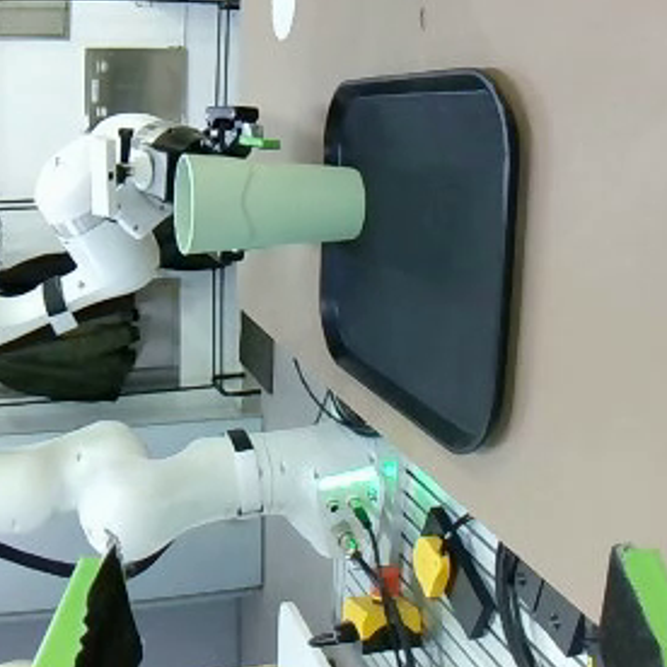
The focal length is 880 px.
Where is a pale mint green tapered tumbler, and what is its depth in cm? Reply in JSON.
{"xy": [235, 204], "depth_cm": 71.7}
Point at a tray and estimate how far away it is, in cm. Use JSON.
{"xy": [419, 288], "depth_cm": 67.7}
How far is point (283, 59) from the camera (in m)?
0.974
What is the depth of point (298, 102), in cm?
93.7
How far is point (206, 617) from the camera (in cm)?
505.8
